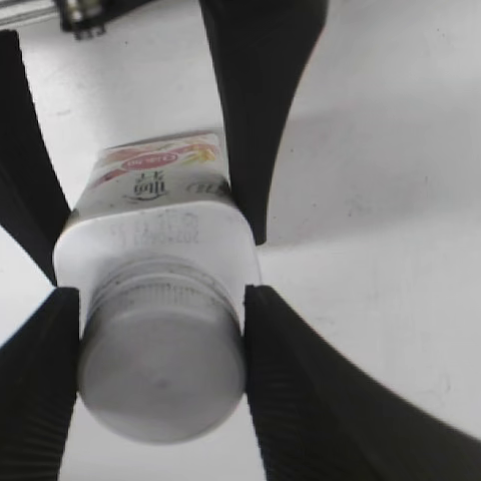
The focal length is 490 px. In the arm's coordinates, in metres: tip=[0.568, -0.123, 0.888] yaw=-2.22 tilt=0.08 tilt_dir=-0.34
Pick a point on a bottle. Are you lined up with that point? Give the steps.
Bottle: pixel (156, 248)
Where the gripper would land: (164, 325)
Error right in the picture ~ -0.002 m
Error up in the picture ~ 0.016 m
Picture right, in the arm's axes = (cos(yaw), sin(yaw)) = (cos(-2.22), sin(-2.22)) = (-0.605, -0.797)
Picture up, in the arm's axes = (-sin(yaw), cos(yaw)) = (0.797, -0.605)
Move = error right * picture right + error up * picture up = -0.002 * (-0.605, -0.797) + 0.016 * (0.797, -0.605) = (0.014, -0.008) m
Goal = tip + move = (0.568, -0.123) + (0.014, -0.008) = (0.582, -0.131) m
Length of the move = sqrt(0.014**2 + (-0.008)**2) = 0.016 m
Lined up (within 0.02 m)? 0.016 < 0.02, so yes
